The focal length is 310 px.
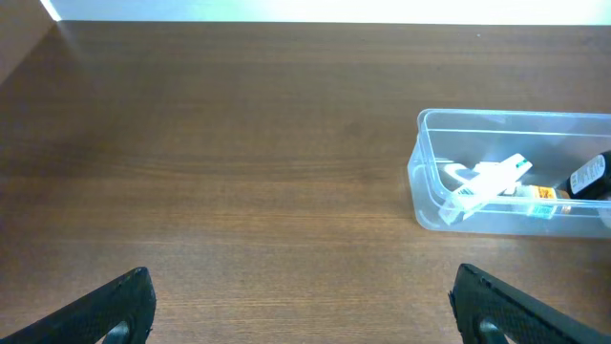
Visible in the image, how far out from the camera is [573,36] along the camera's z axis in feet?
2.20

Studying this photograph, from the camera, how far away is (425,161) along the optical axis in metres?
0.35

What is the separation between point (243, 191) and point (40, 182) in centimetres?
29.2

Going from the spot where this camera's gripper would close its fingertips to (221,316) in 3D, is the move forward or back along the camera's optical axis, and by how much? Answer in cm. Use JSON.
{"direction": "forward", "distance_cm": 24.8}

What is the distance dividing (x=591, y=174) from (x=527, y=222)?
4.78 inches

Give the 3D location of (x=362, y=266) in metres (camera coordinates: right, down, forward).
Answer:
(0.067, 0.114, 0.378)

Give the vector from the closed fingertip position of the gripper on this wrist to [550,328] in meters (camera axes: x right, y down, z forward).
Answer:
(0.048, -0.004, -0.036)

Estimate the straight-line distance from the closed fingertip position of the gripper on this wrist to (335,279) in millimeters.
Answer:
291

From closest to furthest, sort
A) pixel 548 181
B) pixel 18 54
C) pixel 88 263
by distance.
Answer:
pixel 88 263, pixel 548 181, pixel 18 54

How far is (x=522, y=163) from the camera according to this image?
39.9cm

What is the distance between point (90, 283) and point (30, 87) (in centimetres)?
41.8

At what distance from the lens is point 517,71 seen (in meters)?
0.60

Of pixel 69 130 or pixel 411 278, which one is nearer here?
pixel 411 278

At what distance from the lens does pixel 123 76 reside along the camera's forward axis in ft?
1.88

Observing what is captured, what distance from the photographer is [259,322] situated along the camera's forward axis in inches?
13.41

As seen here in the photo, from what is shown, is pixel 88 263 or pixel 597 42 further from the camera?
pixel 597 42

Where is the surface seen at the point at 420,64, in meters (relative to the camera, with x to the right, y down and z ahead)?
(0.223, -0.213, 0.606)

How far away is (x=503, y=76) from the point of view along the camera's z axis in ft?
1.93

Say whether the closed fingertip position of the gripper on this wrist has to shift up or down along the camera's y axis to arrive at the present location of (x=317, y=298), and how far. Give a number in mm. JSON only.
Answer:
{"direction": "down", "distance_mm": 111}

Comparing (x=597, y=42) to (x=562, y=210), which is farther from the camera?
(x=597, y=42)

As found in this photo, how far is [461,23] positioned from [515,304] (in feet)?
2.56

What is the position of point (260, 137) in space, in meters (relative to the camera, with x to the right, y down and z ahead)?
(-0.074, -0.057, 0.493)

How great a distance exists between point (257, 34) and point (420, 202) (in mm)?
482

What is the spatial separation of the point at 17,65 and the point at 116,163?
0.35 meters

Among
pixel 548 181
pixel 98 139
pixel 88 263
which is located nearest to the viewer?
pixel 88 263

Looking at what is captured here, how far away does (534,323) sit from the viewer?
63 mm

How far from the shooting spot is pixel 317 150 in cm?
47.9
